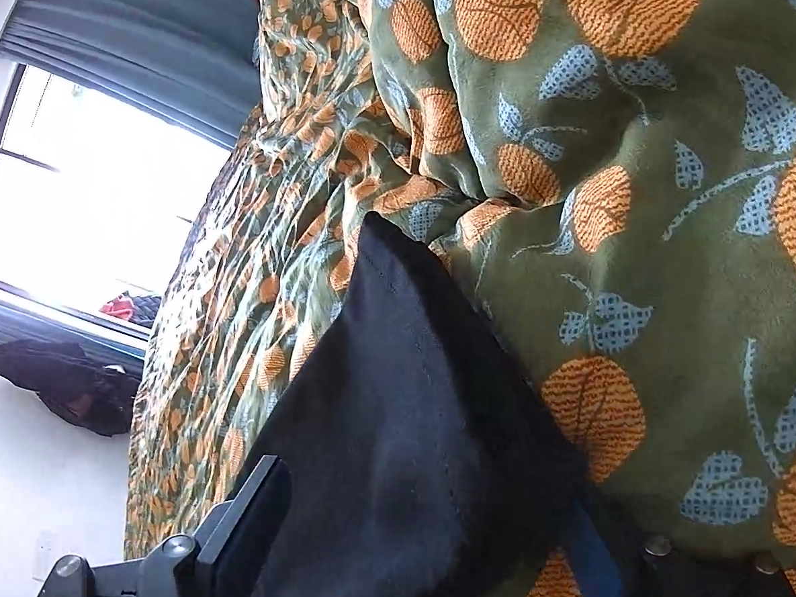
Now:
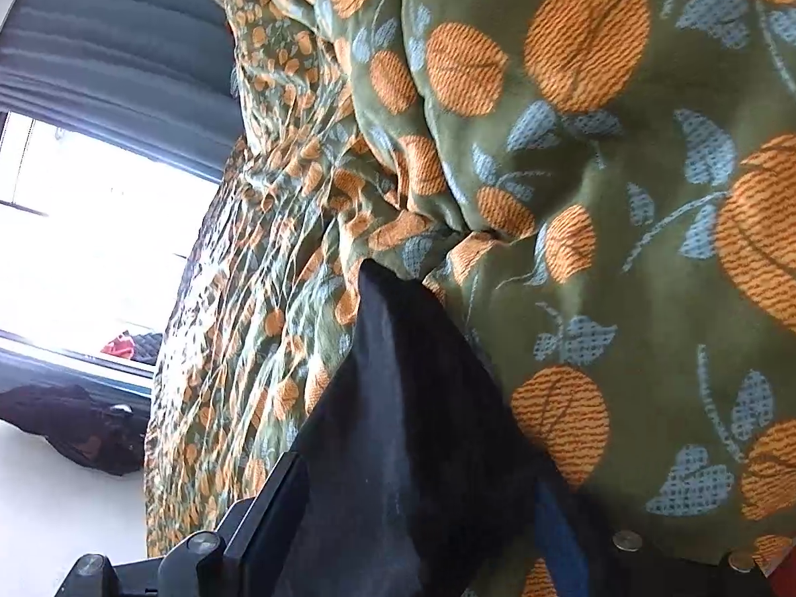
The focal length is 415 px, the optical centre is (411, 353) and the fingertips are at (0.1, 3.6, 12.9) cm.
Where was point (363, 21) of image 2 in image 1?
out of view
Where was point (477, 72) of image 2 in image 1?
[511, 12]
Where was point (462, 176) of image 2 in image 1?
[483, 131]
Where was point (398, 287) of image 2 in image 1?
[403, 244]
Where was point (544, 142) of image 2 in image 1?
[583, 90]
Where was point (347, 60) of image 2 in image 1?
[369, 8]
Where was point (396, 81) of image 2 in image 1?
[419, 27]
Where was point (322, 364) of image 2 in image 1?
[312, 331]
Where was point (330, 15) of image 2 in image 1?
out of view
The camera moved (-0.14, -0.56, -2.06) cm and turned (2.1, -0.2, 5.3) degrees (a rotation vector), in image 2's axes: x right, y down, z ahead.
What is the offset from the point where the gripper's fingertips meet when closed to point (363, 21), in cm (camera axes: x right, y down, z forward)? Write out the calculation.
Match in image 1: out of view, so can't triangulate
Depth by eye: about 14.3 cm
Right of the camera: about -2.2 cm
Down from the camera: about -15.1 cm
Offset = (right, down, depth) - fingertips = (-2.2, -15.1, 14.3) - (0.1, 3.6, 12.9) = (-2.3, -18.7, 1.4) cm
Would the fingertips close on that exact spot? no
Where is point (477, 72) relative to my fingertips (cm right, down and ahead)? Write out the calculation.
Match in image 1: (511, 12)
Lens distortion: too large to triangulate
Depth by eye: about 11.0 cm
Right of the camera: about 2.2 cm
Down from the camera: about -9.0 cm
Offset = (right, down, depth) - fingertips = (2.2, -9.0, 11.0) - (0.1, 3.6, 12.9) = (2.1, -12.6, -1.9) cm
Would the fingertips close on that exact spot? no
